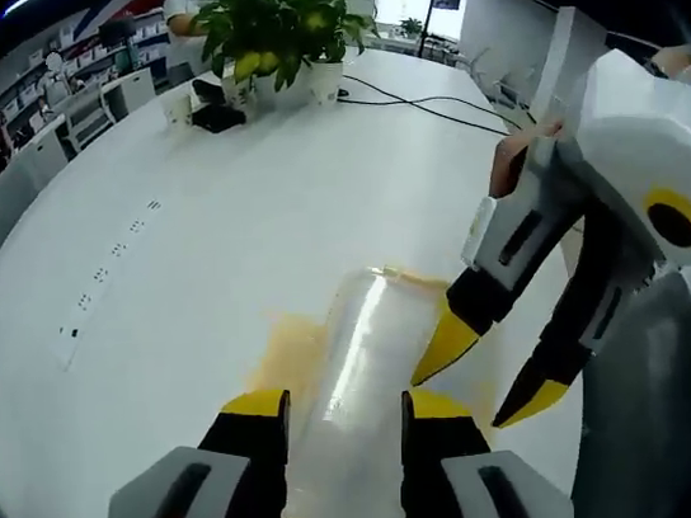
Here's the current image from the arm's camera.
How far off is the white counter located at <198, 245> from whoever took this picture, in inches? Number only. Answer: 10.7
Which one's further back, point <405, 161> or point <205, 359>? Answer: point <405, 161>
hey which is further back, point <348, 381> or point <529, 394> Answer: point <348, 381>
Please tell me the depth of point <202, 295> as seen from the camera. Report lengths in inches. Number only. Answer: 9.3
Along the viewing direction, how far away is point <194, 163>, in inches? Number only. Answer: 14.8
Range to point <128, 170>, in inches? Number only. Answer: 14.5
If you measured straight from point <529, 394> to the white counter located at <198, 245> with a ruler, what would you get, in inches? Number only. Answer: 12.7
